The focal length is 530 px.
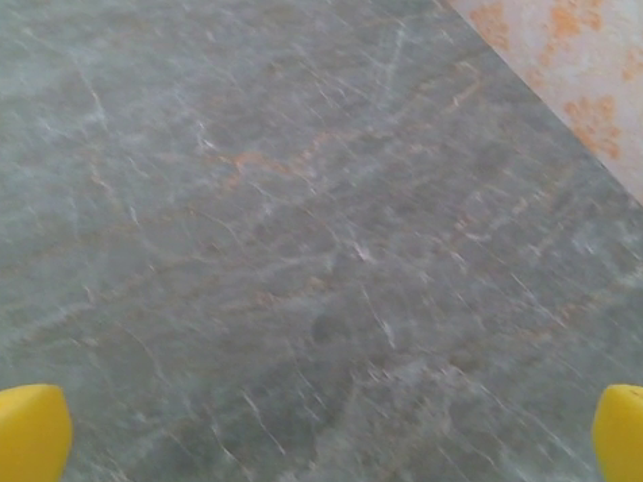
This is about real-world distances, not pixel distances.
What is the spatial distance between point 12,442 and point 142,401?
114 mm

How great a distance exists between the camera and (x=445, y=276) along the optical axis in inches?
9.53

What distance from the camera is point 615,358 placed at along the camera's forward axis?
0.739ft

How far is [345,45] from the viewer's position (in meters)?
0.354

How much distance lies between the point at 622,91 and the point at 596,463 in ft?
0.840

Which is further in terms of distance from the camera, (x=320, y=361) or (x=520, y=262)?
(x=520, y=262)

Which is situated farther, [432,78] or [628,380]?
[432,78]

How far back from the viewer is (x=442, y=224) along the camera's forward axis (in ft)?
0.857

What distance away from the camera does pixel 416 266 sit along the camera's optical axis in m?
0.244

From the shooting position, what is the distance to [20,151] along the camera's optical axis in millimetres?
258

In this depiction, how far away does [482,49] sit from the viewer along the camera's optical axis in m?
0.375

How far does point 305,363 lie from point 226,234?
0.072 meters

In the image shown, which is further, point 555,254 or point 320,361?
point 555,254

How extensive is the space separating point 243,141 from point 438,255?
11.9 cm

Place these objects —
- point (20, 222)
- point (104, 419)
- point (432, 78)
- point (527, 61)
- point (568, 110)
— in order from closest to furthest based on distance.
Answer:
point (104, 419)
point (20, 222)
point (432, 78)
point (568, 110)
point (527, 61)

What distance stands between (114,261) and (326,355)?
0.098 m

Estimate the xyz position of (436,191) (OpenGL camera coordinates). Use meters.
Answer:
(0.061, 0.027, -0.276)

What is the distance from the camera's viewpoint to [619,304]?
244mm

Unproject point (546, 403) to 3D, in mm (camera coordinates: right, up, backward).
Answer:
(88, -64, -209)

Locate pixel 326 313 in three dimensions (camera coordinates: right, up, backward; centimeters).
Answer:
(0.2, -3.0, -22.2)

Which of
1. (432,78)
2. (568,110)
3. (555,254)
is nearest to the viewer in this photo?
(555,254)

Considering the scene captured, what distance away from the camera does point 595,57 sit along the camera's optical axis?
35.8 centimetres

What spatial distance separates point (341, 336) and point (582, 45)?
0.295 m
